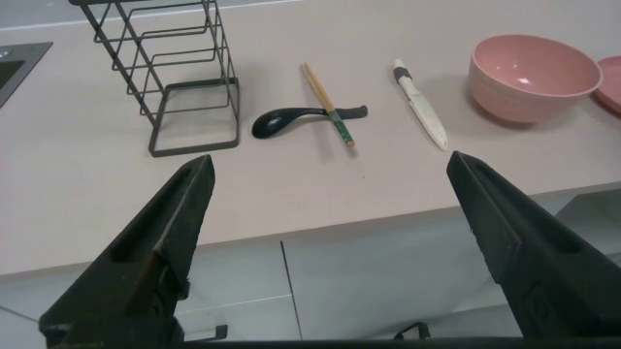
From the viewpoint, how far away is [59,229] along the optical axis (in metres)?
0.334

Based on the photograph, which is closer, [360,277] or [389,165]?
[389,165]

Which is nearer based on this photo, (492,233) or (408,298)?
(492,233)

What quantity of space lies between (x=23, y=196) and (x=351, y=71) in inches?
18.63

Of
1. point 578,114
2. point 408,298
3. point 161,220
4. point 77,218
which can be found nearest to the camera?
point 161,220

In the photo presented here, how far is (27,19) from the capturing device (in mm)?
633

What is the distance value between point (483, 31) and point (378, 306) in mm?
611

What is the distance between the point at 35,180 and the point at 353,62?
481 mm

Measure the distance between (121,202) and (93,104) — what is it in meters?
0.210

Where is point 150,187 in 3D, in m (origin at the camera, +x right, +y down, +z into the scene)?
(-0.181, 0.011, 0.366)

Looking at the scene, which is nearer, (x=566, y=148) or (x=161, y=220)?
(x=161, y=220)

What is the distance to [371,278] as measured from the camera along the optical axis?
52.2cm

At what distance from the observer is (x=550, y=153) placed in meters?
0.400

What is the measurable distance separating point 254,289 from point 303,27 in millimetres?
494

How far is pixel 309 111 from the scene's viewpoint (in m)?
0.416

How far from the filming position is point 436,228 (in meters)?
0.401

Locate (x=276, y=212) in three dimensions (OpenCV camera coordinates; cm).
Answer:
(-3.4, 3.7, 34.1)

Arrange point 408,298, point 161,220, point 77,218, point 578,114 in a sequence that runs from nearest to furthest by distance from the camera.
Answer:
point 161,220
point 77,218
point 578,114
point 408,298

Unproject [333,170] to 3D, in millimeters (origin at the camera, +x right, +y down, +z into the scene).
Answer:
(31, -9, 380)

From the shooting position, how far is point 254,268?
1.304 feet

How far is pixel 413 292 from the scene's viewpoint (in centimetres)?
64.3

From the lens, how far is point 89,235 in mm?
329

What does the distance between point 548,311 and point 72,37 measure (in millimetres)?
790
